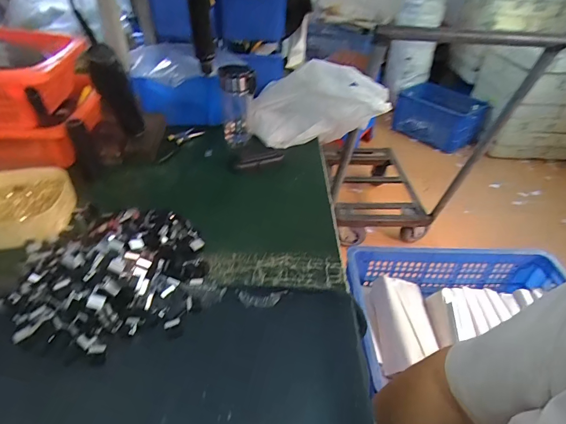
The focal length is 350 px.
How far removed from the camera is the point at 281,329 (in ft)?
1.379

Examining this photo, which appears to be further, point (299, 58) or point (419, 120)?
point (419, 120)

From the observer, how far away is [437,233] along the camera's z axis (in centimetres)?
194.1

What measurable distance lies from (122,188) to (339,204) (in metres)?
0.992

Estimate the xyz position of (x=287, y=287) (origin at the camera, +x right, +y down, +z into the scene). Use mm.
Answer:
(5, 100, 466)

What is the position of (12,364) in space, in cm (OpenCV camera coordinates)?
(-28.2, 15.9, 36.9)

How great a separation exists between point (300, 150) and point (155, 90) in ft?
1.102

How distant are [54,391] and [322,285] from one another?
31.8cm

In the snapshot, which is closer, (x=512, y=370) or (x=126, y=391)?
(x=512, y=370)

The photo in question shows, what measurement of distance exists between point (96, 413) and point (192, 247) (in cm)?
22.9

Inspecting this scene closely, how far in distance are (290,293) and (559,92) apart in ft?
7.965

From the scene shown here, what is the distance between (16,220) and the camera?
1.696 ft

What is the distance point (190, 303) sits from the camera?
43.2 cm

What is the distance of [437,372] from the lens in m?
0.386

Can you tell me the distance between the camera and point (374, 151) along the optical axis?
1.890 metres

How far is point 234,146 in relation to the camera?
758 millimetres

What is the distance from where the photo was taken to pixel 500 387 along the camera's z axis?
0.303 metres

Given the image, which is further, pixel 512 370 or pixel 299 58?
pixel 299 58

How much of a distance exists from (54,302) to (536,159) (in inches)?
107.10

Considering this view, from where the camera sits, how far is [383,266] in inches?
33.88

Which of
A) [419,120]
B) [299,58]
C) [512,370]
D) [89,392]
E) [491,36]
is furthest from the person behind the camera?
[419,120]

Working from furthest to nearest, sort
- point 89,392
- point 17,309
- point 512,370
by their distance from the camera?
point 17,309, point 89,392, point 512,370

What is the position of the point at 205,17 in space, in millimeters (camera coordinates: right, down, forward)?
(-156, -389, 706)
